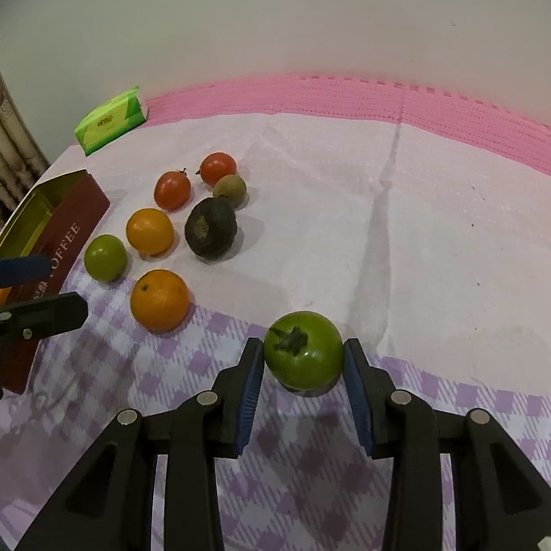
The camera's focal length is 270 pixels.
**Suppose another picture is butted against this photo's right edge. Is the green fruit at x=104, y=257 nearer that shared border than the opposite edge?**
no

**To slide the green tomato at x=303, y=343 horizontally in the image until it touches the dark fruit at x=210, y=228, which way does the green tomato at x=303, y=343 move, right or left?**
left

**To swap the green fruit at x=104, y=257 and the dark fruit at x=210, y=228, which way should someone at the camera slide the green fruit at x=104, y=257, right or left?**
right

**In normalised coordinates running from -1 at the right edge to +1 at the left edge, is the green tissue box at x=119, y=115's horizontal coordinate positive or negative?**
positive

